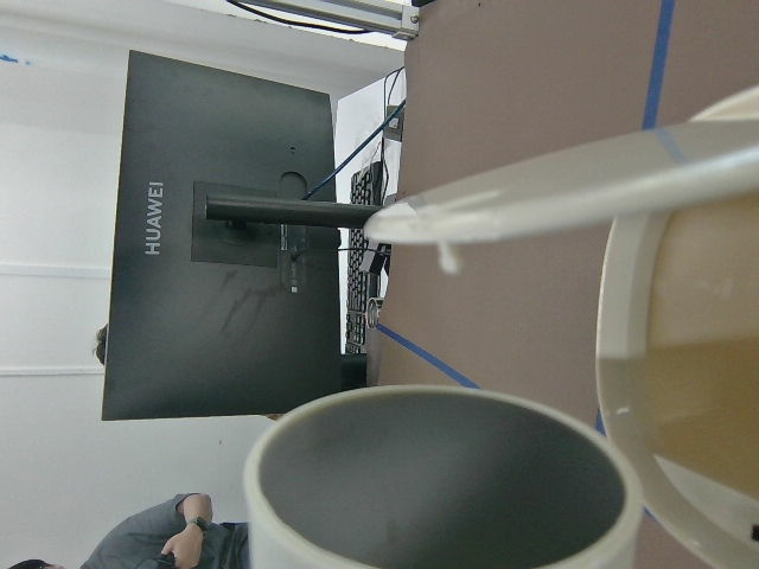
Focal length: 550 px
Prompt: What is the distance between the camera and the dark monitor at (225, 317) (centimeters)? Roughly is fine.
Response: ~76 centimeters

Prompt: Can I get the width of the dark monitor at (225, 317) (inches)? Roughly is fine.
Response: ~12 inches

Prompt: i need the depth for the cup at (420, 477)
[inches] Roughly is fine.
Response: ~6 inches

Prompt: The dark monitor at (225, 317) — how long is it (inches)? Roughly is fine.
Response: ~21 inches

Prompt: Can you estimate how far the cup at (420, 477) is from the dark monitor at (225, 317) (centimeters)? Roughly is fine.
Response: ~65 centimeters

